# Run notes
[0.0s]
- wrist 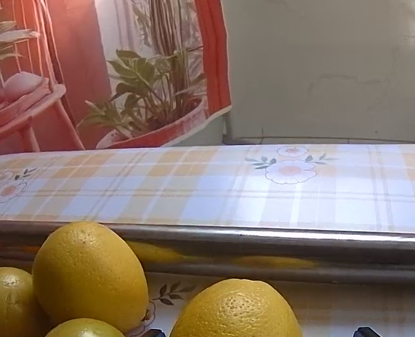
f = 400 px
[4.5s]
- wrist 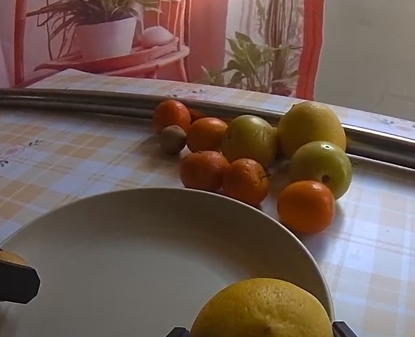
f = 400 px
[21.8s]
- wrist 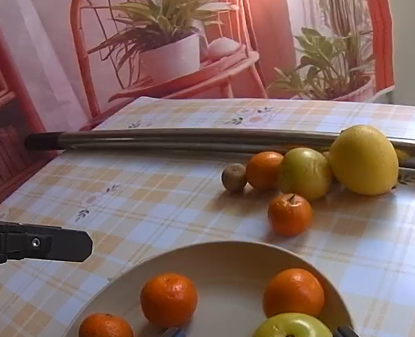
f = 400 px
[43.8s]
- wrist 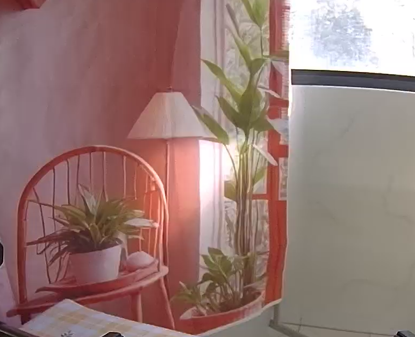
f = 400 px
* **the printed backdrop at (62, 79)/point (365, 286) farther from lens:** Point (365, 286).
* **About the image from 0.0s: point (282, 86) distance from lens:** 1.239m.
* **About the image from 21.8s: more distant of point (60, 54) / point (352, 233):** Point (60, 54).
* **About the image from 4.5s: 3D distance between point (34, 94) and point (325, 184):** 0.409m.
